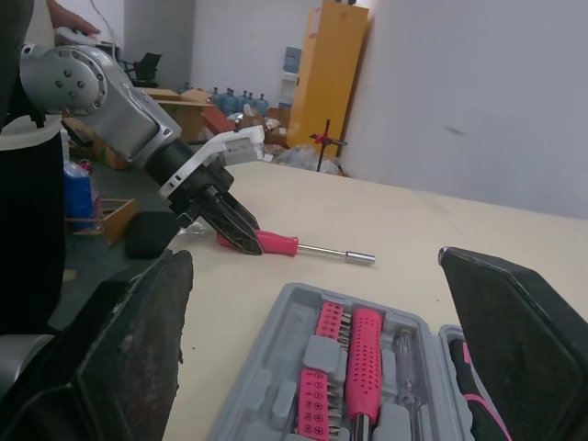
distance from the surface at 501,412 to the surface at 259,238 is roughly 12 in
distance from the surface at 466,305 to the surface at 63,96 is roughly 13 in
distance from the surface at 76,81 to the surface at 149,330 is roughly 12 in
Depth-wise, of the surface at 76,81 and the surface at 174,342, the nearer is the surface at 174,342.
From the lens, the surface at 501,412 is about 3 in away.
